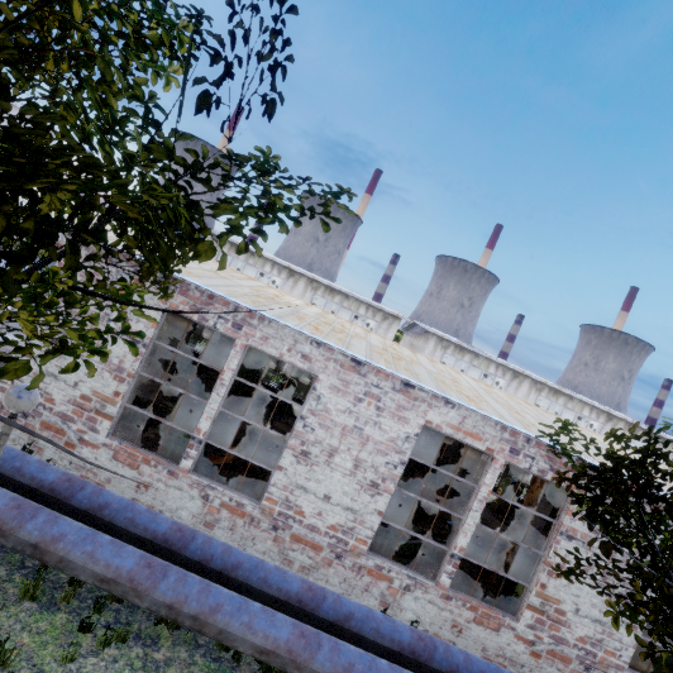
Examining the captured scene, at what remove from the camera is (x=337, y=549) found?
9.03 meters

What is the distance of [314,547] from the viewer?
9042 millimetres

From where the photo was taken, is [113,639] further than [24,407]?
Yes

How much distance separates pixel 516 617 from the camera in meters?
9.02

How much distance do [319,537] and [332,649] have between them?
3.22m

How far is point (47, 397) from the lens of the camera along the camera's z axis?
30.3 ft

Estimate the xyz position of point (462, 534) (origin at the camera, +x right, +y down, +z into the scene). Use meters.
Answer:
(2.80, 4.36, 8.92)

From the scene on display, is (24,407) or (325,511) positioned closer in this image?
(24,407)

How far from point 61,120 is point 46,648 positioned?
21.7ft

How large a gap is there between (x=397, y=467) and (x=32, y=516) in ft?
21.0

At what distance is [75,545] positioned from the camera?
585cm

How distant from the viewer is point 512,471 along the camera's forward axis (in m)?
30.9

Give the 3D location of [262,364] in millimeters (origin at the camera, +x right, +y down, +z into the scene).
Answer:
(-3813, 1476, 21432)

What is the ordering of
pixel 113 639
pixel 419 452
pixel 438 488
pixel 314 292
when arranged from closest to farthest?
pixel 113 639
pixel 438 488
pixel 419 452
pixel 314 292

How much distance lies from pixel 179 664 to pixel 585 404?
32623 millimetres

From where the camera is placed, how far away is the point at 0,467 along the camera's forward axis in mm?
6885

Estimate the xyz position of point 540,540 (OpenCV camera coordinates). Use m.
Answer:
(9.78, 9.72, 19.10)

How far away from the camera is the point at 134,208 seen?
221 cm

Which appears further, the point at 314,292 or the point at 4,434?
the point at 314,292

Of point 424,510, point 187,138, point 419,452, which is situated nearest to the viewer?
point 187,138

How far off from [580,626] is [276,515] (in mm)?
7127

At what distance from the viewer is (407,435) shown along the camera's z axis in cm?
893

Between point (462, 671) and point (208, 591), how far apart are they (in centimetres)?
436
